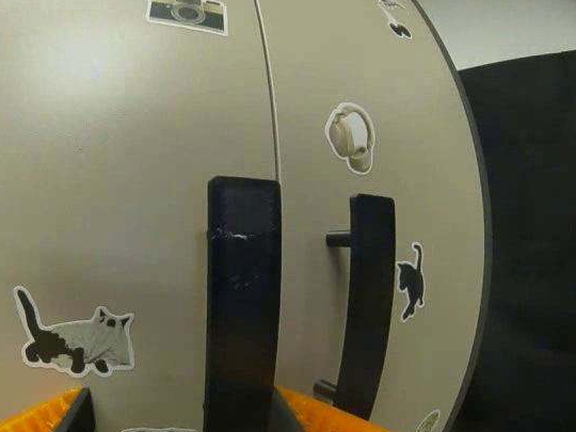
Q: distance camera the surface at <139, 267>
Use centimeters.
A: The depth is 13.1 centimeters.
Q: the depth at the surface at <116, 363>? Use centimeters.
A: The surface at <116, 363> sits about 12.1 centimeters away.
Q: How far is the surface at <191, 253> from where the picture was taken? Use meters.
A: Somewhere near 0.144 meters.
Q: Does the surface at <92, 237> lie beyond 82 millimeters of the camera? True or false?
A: True
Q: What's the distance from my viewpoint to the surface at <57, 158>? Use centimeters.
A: About 11.6 centimeters from the camera.
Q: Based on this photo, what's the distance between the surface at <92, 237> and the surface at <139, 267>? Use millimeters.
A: My estimate is 25 millimeters.
